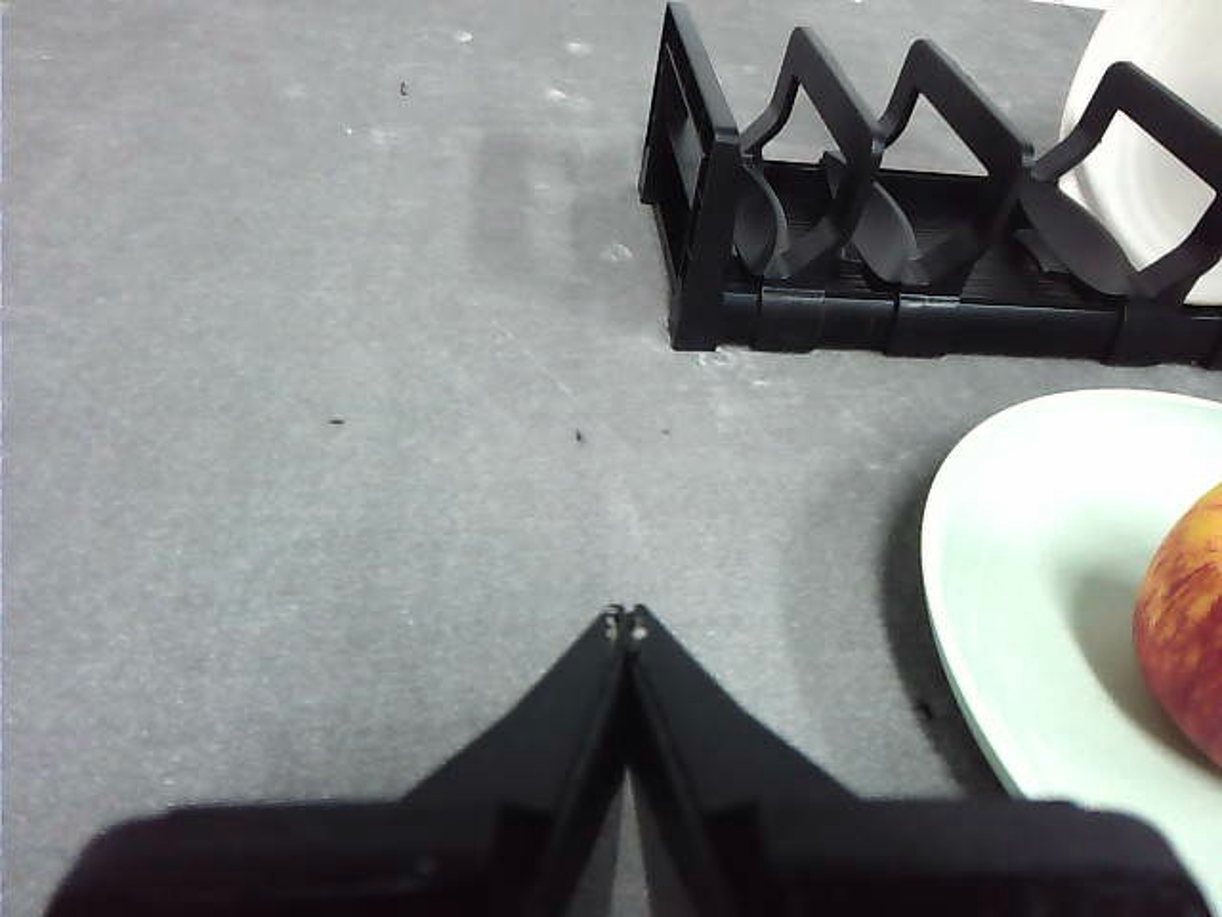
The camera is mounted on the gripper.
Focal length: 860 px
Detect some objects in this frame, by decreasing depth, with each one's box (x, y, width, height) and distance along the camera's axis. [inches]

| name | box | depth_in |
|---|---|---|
| white plate | [1060, 0, 162, 304] | 14.9 |
| black dish rack | [640, 4, 582, 365] | 12.2 |
| white plate | [922, 390, 300, 525] | 10.4 |

